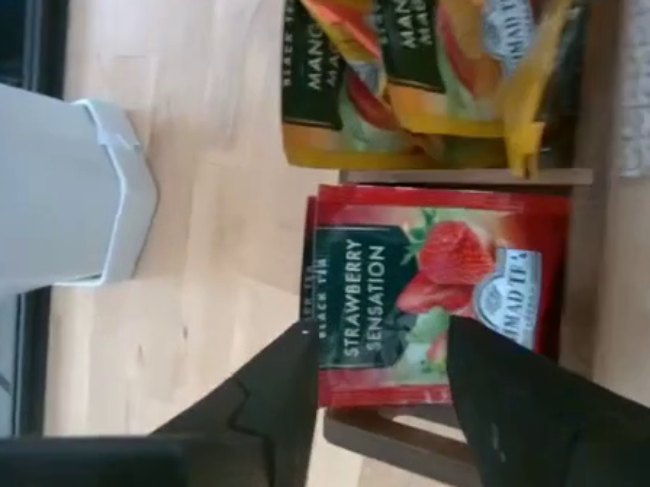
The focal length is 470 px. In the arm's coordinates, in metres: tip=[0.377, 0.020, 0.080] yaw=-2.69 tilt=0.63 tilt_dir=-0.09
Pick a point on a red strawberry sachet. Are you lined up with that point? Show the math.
Red strawberry sachet: at (428, 255)
Spot straight below the gripper: (380, 329)
Offset right in the image: about 0.009 m
Offset up in the image: about 0.018 m
Image right, in the arm's axes = (cos(yaw), sin(yaw)) = (cos(-2.69), sin(-2.69)) = (-0.900, -0.436)
Image up, in the arm's axes = (-sin(yaw), cos(yaw)) = (0.436, -0.900)
Move = offset right * image right + offset up * image up = 0.009 * (-0.900, -0.436) + 0.018 * (0.436, -0.900) = (0.000, -0.020) m
Target = tip + move = (0.377, 0.020) + (0.000, -0.020) = (0.377, 0.000) m
Distance to move = sqrt(0.000^2 + (-0.020)^2) = 0.02000 m
Lined up (within 0.02 m)? 0.02000 >= 0.02, so no
